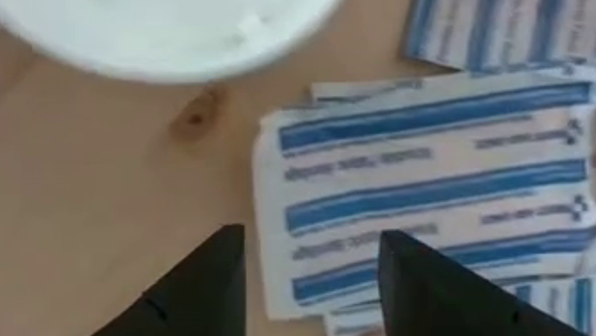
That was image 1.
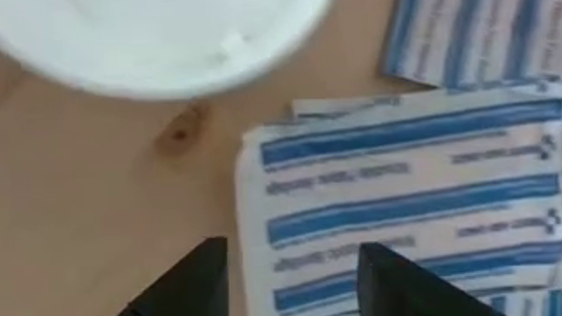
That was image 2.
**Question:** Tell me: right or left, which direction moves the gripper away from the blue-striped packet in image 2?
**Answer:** Left

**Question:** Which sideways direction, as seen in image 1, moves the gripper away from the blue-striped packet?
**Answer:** Left

